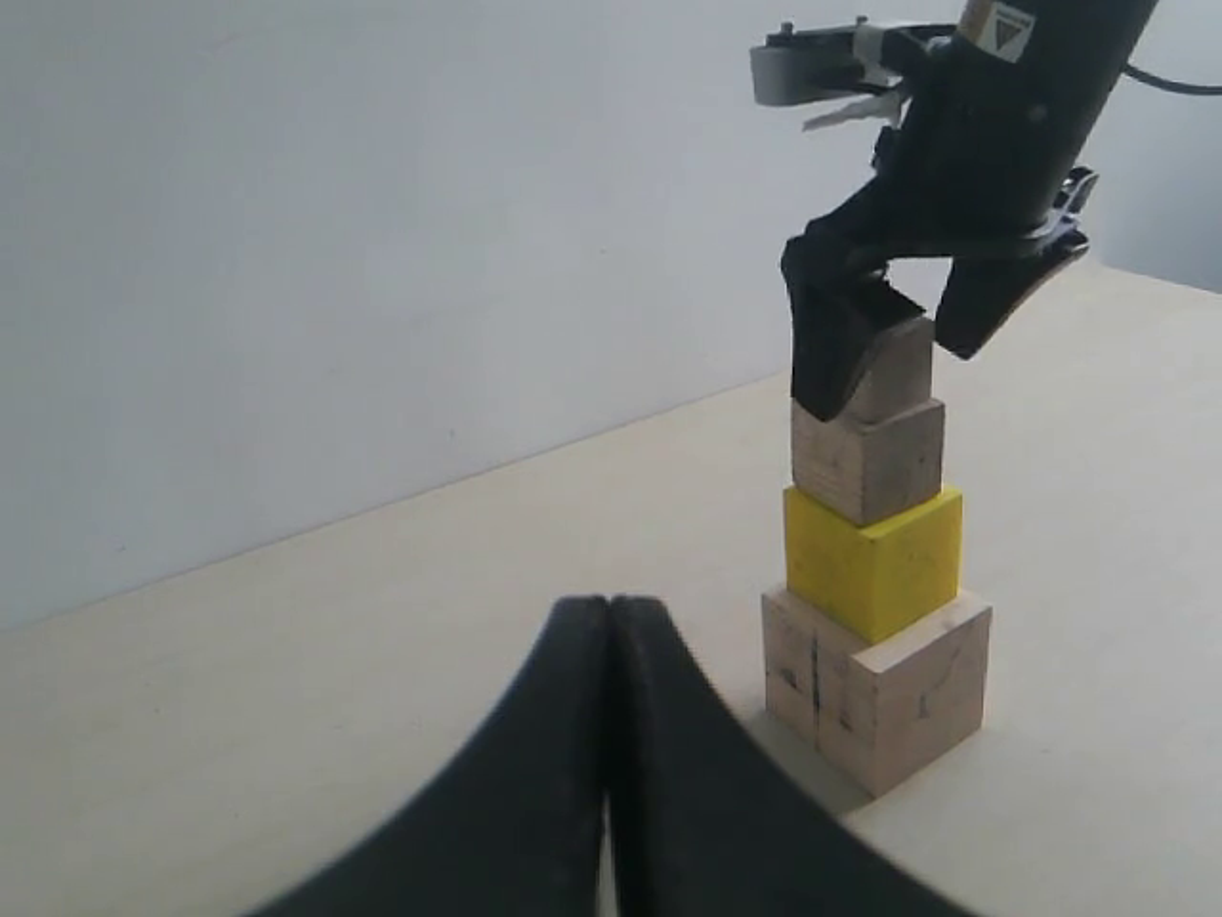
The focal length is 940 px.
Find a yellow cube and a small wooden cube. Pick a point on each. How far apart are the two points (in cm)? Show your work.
Yellow cube: at (875, 577), depth ≈ 43.1 cm
Small wooden cube: at (871, 472), depth ≈ 41.7 cm
Difference across the image ≈ 4.9 cm
Depth difference = 43.1 − 41.7 = 1.4 cm
Distance = √(difference across the image² + depth difference²) = √(4.9² + 1.4²) = 5.1 cm
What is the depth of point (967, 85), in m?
0.332
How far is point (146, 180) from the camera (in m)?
0.603
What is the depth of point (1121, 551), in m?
0.619
